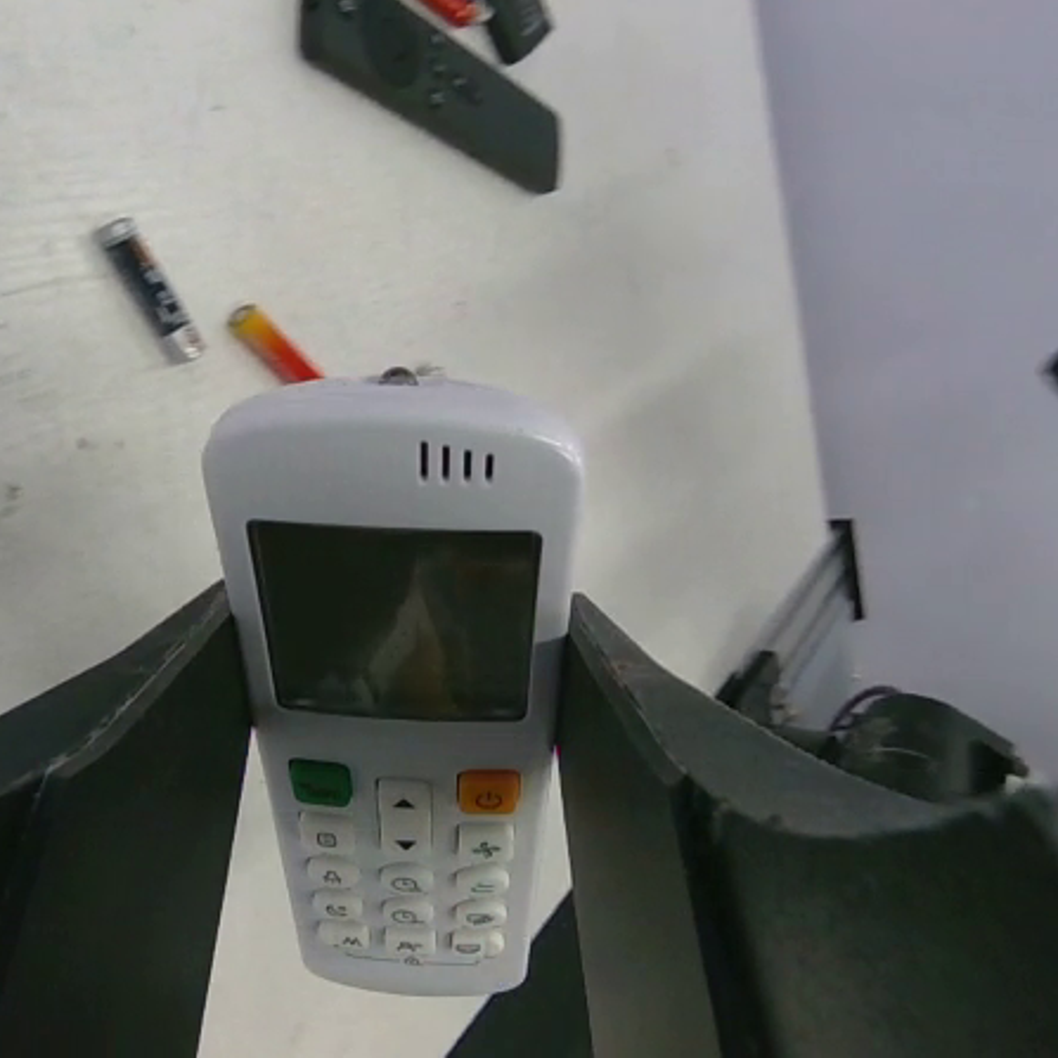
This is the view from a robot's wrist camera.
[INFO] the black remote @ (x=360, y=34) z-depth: 32 centimetres
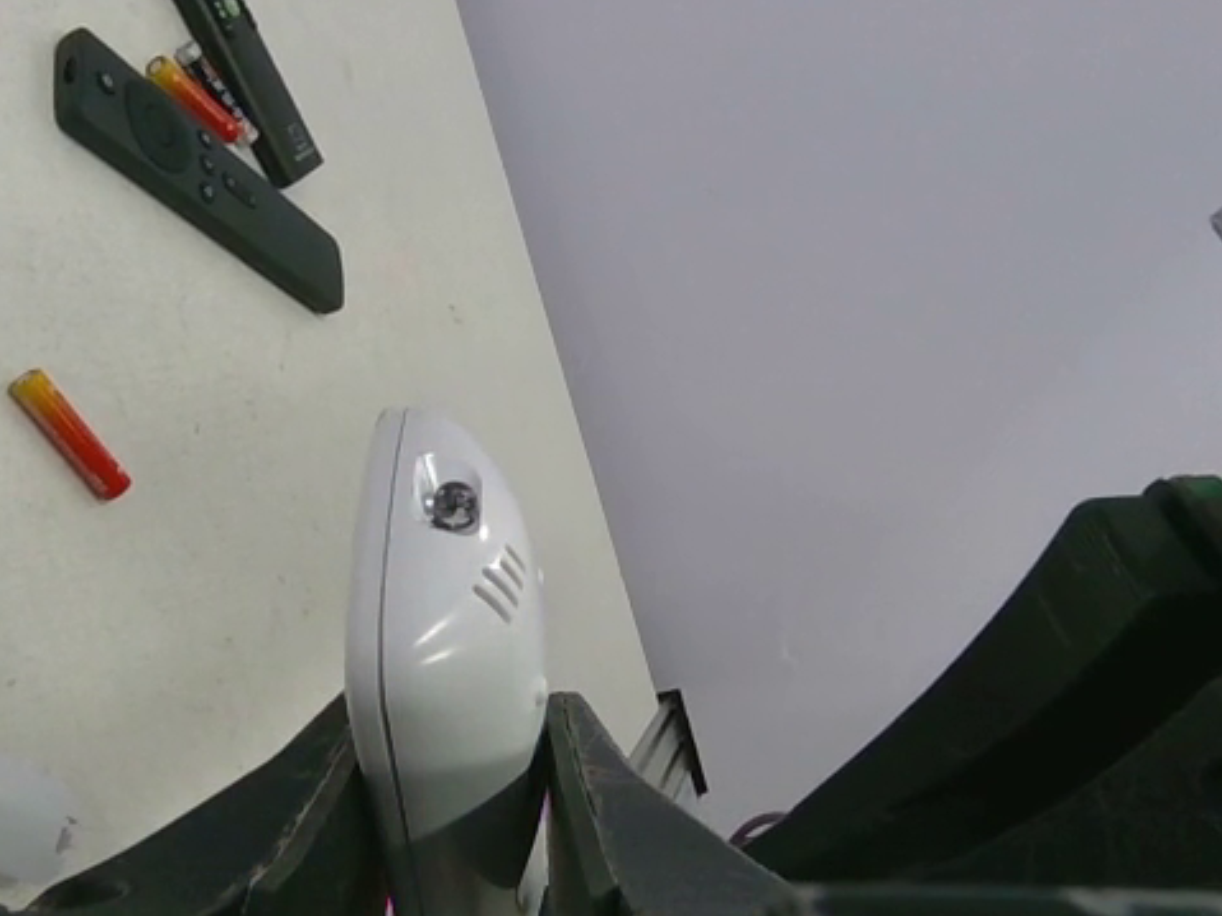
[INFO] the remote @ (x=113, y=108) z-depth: 33 centimetres
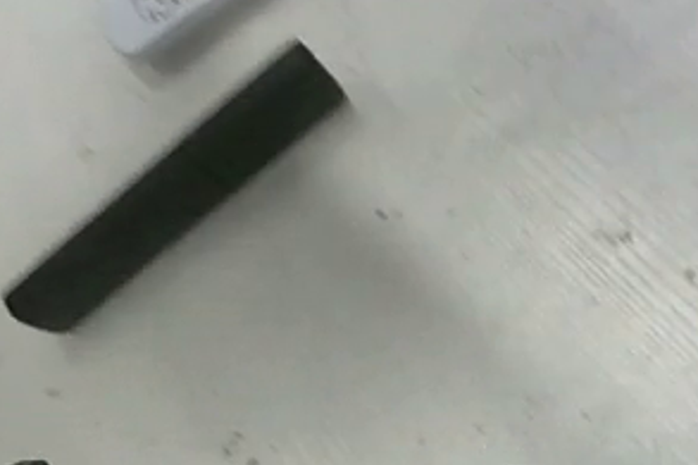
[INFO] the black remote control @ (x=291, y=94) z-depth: 35 centimetres
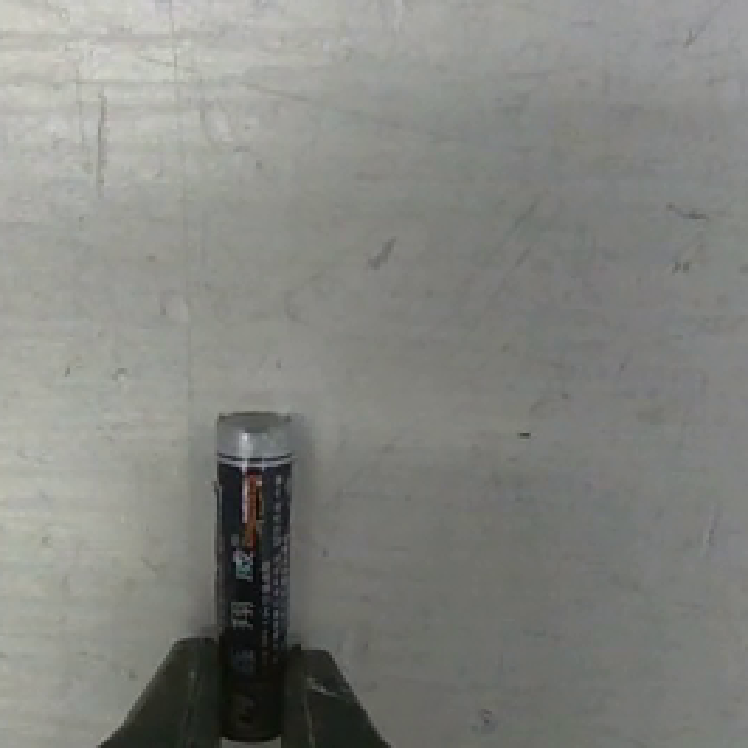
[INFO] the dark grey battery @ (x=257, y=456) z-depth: 13 centimetres
